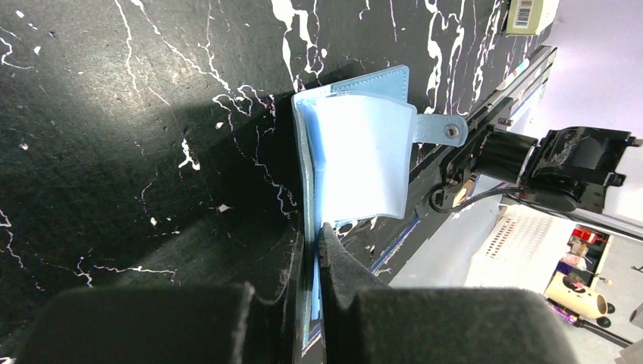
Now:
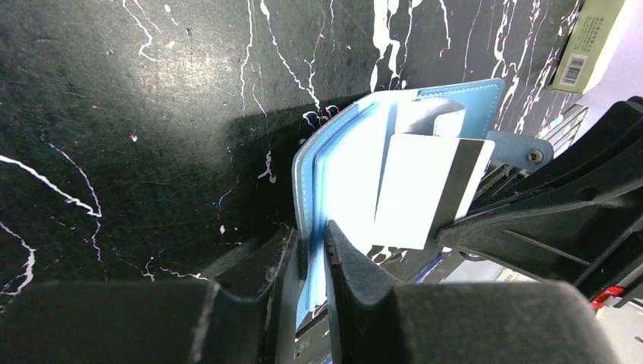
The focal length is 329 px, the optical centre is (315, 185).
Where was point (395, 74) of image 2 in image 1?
[311, 44]
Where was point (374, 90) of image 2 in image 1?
[289, 64]
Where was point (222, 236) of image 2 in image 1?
[155, 227]
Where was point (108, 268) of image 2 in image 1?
[36, 274]
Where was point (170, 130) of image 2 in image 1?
[63, 133]
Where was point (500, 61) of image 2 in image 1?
[435, 13]
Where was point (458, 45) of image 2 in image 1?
[379, 4]
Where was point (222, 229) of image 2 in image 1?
[153, 221]
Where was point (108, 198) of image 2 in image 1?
[14, 207]
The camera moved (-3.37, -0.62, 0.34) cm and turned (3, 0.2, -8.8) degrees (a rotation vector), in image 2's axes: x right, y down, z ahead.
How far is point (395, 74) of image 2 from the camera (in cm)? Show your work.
In image 1: (311, 44)
Lens distortion: small
With the camera's turn undone = (311, 44) rotated by (-3, -0.2, 8.8) degrees = (330, 65)
Parallax in x = 330 - 395 = -65 px
Pixels from centre = 330 - 315 = 15 px
Depth = (focal length * move right - pixels from centre * move ahead) / parallax = (329 * (-3.37) - 15 * 0.34) / (-65) = (-1108.73 - 5.1) / (-65) = -1113.83 / (-65) = 17.1 cm
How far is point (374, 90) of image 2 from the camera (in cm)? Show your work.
In image 1: (289, 64)
Lens distortion: small
With the camera's turn undone = (289, 64) rotated by (-3, -0.2, 8.8) degrees = (306, 81)
Parallax in x = 306 - 374 = -68 px
Pixels from centre = 306 - 315 = -9 px
Depth = (focal length * move right - pixels from centre * move ahead) / parallax = (329 * (-3.37) - (-9) * 0.34) / (-68) = (-1108.73 - (-3.06)) / (-68) = -1105.67 / (-68) = 16.3 cm
